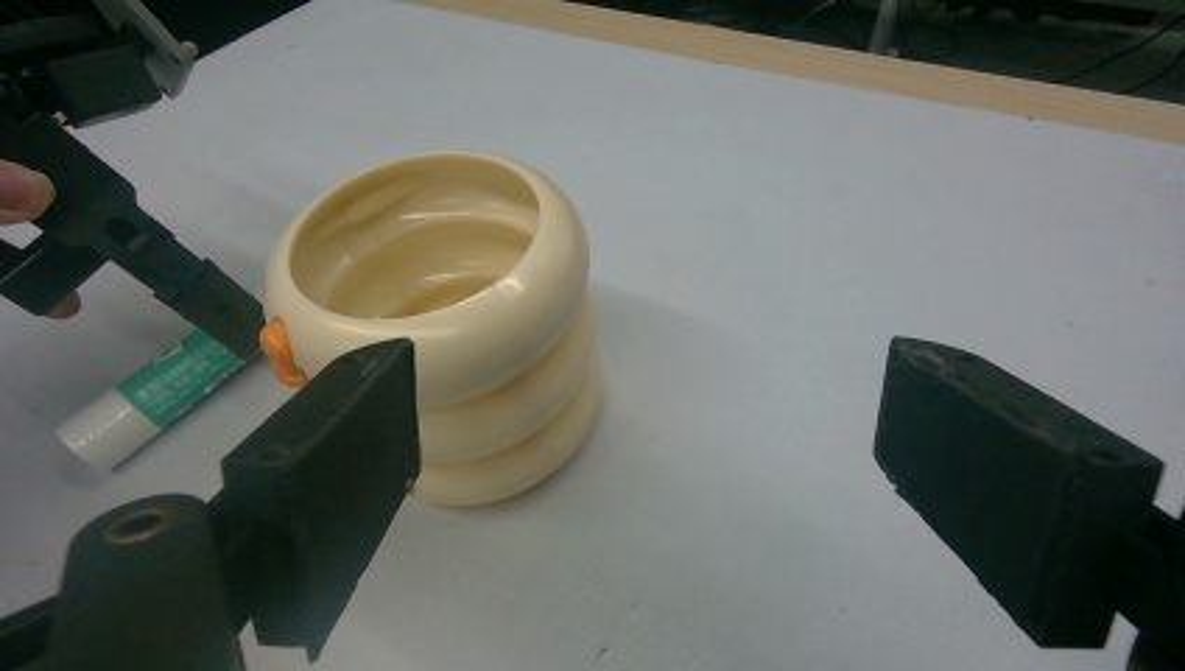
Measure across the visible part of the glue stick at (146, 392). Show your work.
True size ≈ 2.4 cm
Opposite edges: (134, 375), (168, 422)
Size in pixels = √((168 - 134)² + (422 - 375)²) = 58 px
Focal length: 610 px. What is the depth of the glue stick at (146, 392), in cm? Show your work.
Distance = focal length · true size / size in pixels = 610 · 2.4 / 58 = 25.2 cm
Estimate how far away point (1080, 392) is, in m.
0.241
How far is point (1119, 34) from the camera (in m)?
1.518
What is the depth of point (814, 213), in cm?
32.1
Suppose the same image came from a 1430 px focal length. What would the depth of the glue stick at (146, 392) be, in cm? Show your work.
Distance = focal length · true size / size in pixels = 1430 · 2.4 / 58 = 59.2 cm
